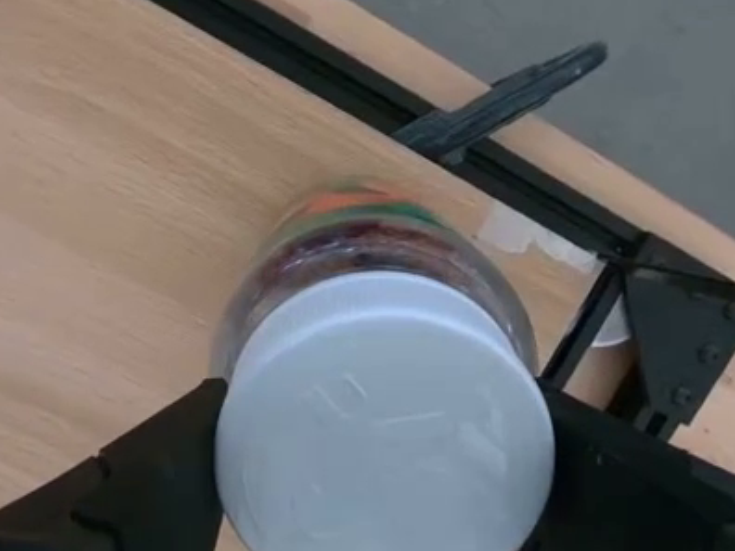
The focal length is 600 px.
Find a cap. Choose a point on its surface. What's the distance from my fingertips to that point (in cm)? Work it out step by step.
Where the fingertips would meet: at (382, 402), depth ≈ 10.9 cm
Cap: at (386, 431), depth ≈ 8.6 cm
Forward = object depth − fingertip depth = 8.6 − 10.9 = -2.3 cm
Right of the fingertips ≈ -0.2 cm
Down from the fingertips ≈ 0.0 cm
Distance = √(forward² + right² + down²) = √((-2.3)² + (-0.2)² + 0.0²) = 2.3 cm
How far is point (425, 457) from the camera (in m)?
0.087
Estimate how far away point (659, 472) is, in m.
0.070
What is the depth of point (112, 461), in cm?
7.3
